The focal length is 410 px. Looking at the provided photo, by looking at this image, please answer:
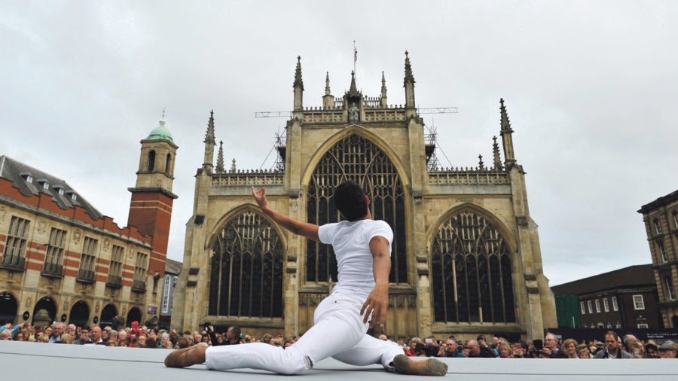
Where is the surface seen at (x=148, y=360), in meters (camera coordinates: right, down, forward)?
(-1.74, 1.55, 3.76)

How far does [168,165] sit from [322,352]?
127ft

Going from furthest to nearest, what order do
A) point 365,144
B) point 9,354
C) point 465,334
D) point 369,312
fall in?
point 365,144, point 465,334, point 9,354, point 369,312

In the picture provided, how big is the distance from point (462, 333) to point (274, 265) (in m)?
10.4

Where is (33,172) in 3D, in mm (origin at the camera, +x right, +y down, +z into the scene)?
(-21715, -1312, 29281)

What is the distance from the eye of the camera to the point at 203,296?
73.5ft

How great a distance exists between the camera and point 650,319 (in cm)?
3738

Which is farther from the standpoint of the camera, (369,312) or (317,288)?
(317,288)

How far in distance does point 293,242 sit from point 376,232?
19.2 metres

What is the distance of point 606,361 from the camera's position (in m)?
4.60

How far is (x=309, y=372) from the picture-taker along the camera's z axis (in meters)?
3.22

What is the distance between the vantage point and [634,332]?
1535cm

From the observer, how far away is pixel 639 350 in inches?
312

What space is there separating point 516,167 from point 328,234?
71.4 ft

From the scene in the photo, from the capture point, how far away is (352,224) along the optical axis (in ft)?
11.2

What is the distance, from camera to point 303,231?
377cm

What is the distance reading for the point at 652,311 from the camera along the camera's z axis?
124 feet

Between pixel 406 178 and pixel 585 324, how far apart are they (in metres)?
36.3

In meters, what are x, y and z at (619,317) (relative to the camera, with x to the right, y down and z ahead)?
(27.38, 12.38, 40.19)

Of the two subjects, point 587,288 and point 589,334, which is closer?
point 589,334

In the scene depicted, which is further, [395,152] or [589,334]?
[395,152]

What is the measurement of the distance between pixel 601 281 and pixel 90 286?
5056cm

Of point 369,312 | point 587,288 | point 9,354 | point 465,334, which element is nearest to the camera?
point 369,312
